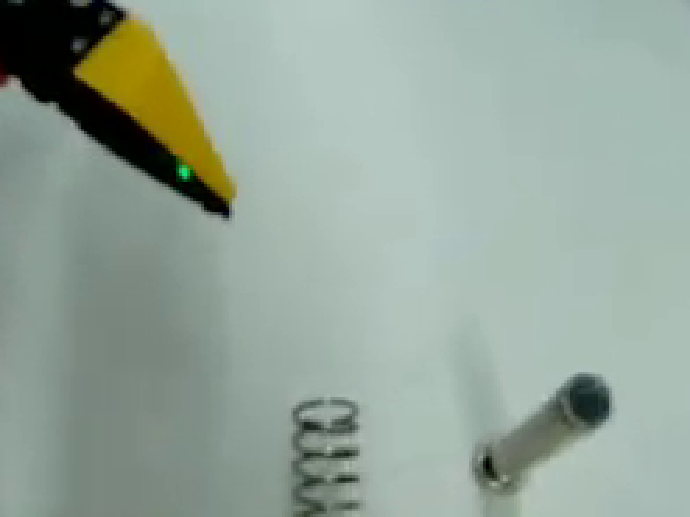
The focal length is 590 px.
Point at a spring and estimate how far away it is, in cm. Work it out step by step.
Pixel: (322, 501)
Edges: (291, 514), (364, 514)
Span in the image = 364 - 291 = 73 px
Physical span ~ 1.9 cm
Distance from the camera = focal length * physical span / span in the image = 590 * 1.9 / 73 = 15.4 cm
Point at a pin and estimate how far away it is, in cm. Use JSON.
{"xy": [543, 428], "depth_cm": 11.5}
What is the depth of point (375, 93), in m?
0.226
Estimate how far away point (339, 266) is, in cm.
18.6
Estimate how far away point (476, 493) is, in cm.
15.3
